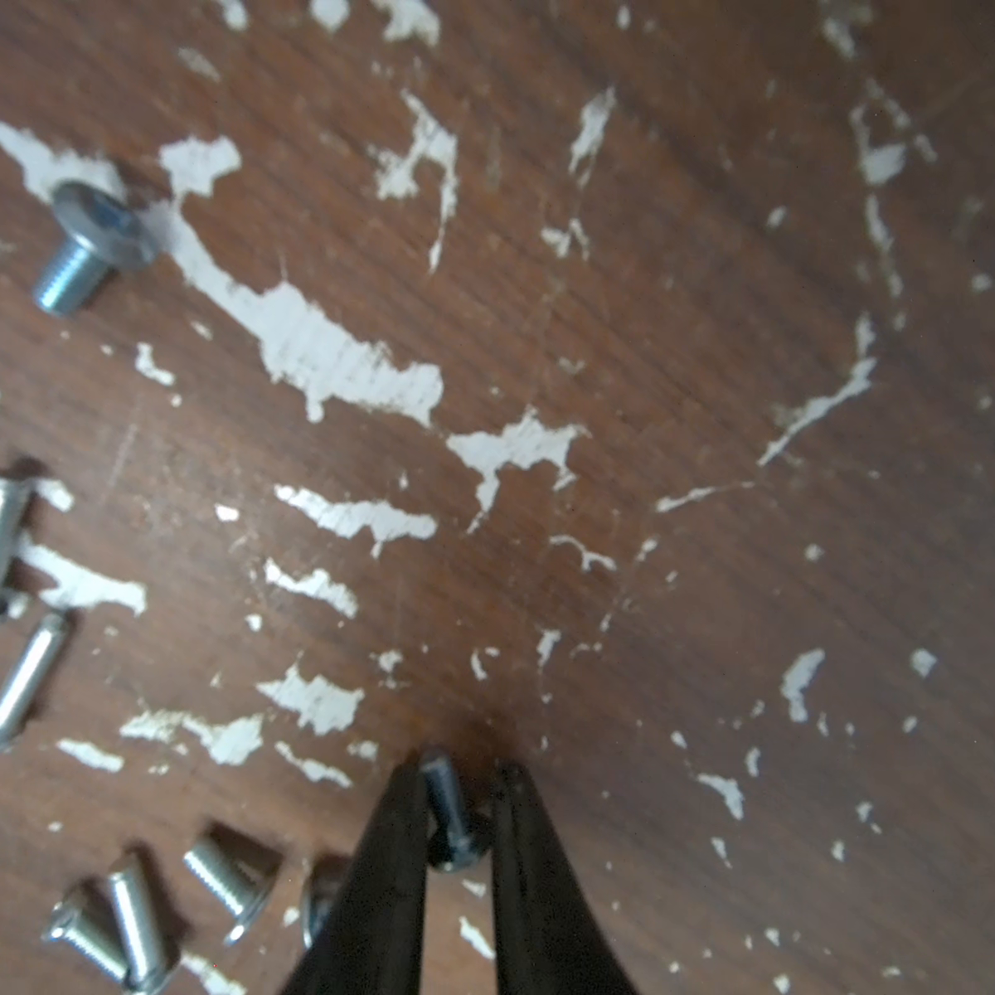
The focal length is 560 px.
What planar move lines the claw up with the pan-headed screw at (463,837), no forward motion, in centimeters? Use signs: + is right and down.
[0.1, 0.3]
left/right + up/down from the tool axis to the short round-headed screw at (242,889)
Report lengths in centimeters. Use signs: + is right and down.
[-3.7, 1.4]
